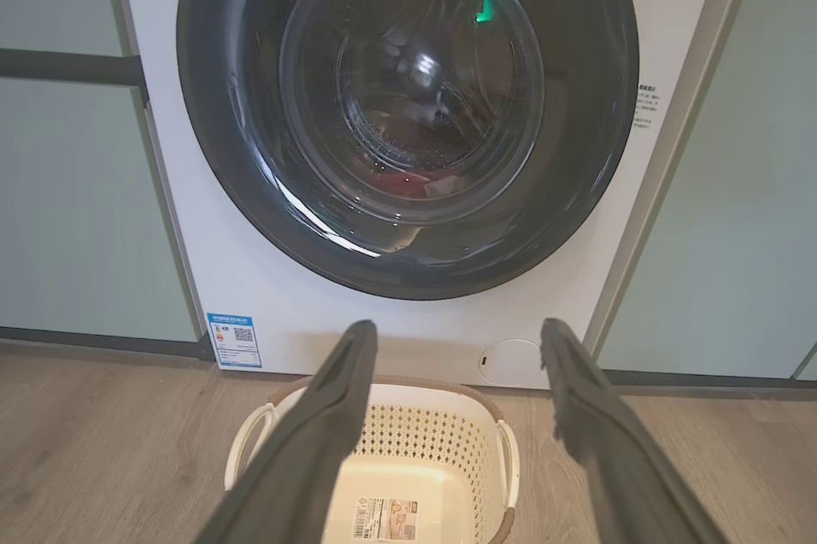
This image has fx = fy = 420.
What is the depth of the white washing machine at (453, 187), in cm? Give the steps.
Physical size ≈ 61.6 cm
Edge pixels: (167, 187), (637, 187)
Apparent size = 637 − 167 = 470 px
Depth = focal length × physical size / apparent size = 420 × 61.6 / 470 = 55.0 cm
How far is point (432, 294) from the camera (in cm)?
59.4
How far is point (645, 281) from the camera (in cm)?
66.0
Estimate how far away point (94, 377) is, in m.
0.724
